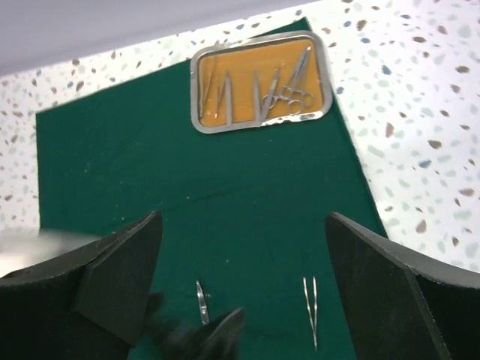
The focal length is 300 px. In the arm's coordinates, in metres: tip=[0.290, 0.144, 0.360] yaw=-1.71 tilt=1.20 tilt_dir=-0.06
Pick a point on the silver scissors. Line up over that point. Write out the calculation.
Silver scissors: pixel (204, 311)
Where the gripper would land: (287, 261)
Gap right in the image ≈ -0.136 m
Gap up in the image ≈ -0.078 m
Image right, in the arm's axes = (cos(yaw), sin(yaw)) = (cos(-1.71), sin(-1.71)) = (-0.139, -0.990)
Image up, in the arm's axes = (-sin(yaw), cos(yaw)) = (0.990, -0.139)
Move = gap right * image right + gap up * image up = -0.136 * (-0.139, -0.990) + (-0.078) * (0.990, -0.139) = (-0.058, 0.145) m
Goal = tip + move = (0.290, 0.144) + (-0.058, 0.145) = (0.232, 0.289) m
Distance to move = sqrt((-0.058)^2 + 0.145^2) = 0.156 m
Lined up before moving (within 0.02 m)? 0.156 >= 0.02, so no
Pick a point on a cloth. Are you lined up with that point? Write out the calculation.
Cloth: pixel (244, 198)
Where the gripper would land: (287, 261)
Gap right in the image ≈ -0.070 m
Gap up in the image ≈ 0.105 m
Image right, in the arm's axes = (cos(yaw), sin(yaw)) = (cos(-1.71), sin(-1.71)) = (-0.139, -0.990)
Image up, in the arm's axes = (-sin(yaw), cos(yaw)) = (0.990, -0.139)
Move = gap right * image right + gap up * image up = -0.070 * (-0.139, -0.990) + 0.105 * (0.990, -0.139) = (0.114, 0.055) m
Goal = tip + move = (0.290, 0.144) + (0.114, 0.055) = (0.404, 0.199) m
Distance to move = sqrt(0.114^2 + 0.055^2) = 0.127 m
Lined up (within 0.02 m)? 0.127 >= 0.02, so no
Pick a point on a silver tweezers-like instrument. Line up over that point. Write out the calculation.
Silver tweezers-like instrument: pixel (305, 289)
Where the gripper would land: (287, 261)
Gap right in the image ≈ 0.026 m
Gap up in the image ≈ -0.042 m
Image right, in the arm's axes = (cos(yaw), sin(yaw)) = (cos(-1.71), sin(-1.71)) = (-0.139, -0.990)
Image up, in the arm's axes = (-sin(yaw), cos(yaw)) = (0.990, -0.139)
Move = gap right * image right + gap up * image up = 0.026 * (-0.139, -0.990) + (-0.042) * (0.990, -0.139) = (-0.045, -0.020) m
Goal = tip + move = (0.290, 0.144) + (-0.045, -0.020) = (0.245, 0.124) m
Distance to move = sqrt((-0.045)^2 + (-0.020)^2) = 0.049 m
Lined up before moving (within 0.02 m)? 0.049 >= 0.02, so no
